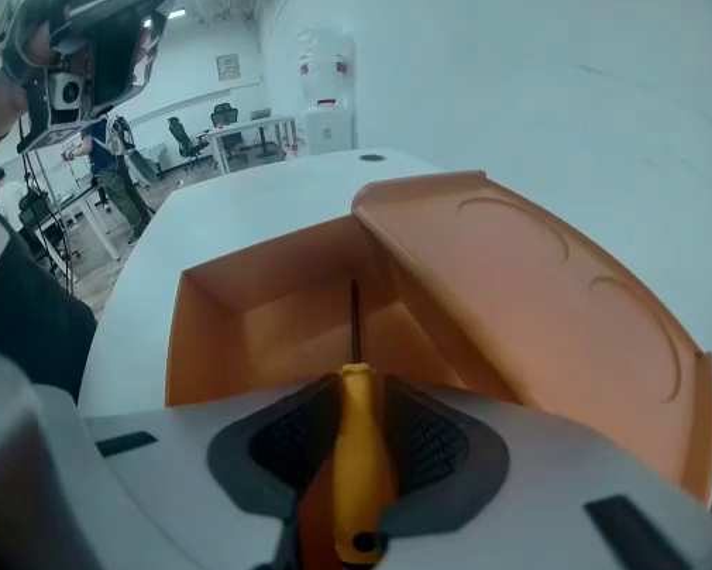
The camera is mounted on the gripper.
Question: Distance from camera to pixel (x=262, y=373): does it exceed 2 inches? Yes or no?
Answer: yes

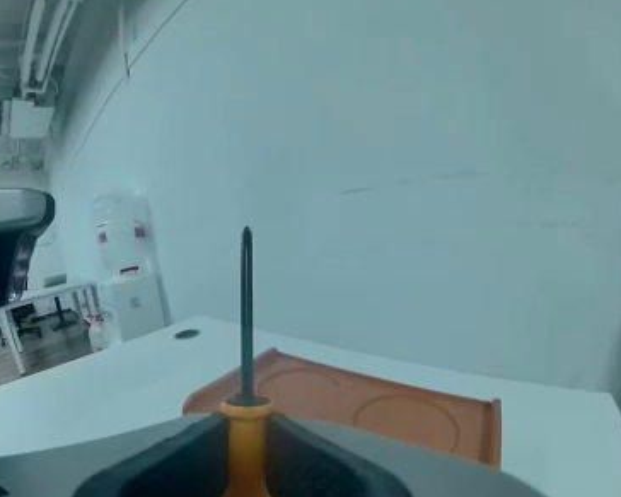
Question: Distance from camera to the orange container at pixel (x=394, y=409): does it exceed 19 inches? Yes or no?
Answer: no

